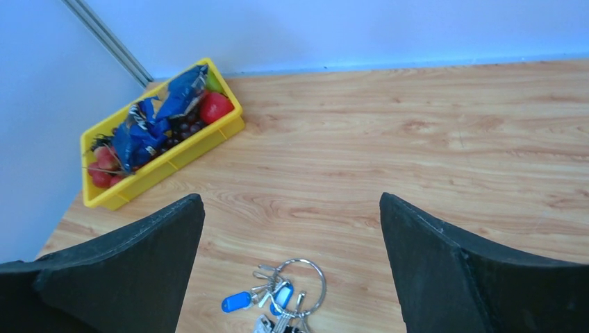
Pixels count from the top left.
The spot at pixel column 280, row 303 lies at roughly 437mm from the camera.
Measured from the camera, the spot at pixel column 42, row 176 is 688mm away.
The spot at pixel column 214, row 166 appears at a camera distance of 628mm.
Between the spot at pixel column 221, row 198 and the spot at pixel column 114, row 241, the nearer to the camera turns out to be the spot at pixel column 114, row 241.
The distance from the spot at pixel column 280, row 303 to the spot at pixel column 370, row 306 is 128mm.
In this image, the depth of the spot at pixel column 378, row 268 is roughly 426mm.
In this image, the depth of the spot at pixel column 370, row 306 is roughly 403mm.
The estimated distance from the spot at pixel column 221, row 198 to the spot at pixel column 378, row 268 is 312mm.
